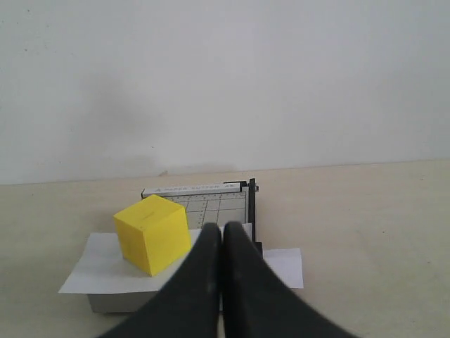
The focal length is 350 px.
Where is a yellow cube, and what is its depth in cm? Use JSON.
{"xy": [152, 227], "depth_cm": 37.6}
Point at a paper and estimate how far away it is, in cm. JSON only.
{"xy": [102, 271], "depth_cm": 40.6}
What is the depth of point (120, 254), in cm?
43.3
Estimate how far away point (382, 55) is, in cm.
58.2
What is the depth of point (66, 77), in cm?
65.5
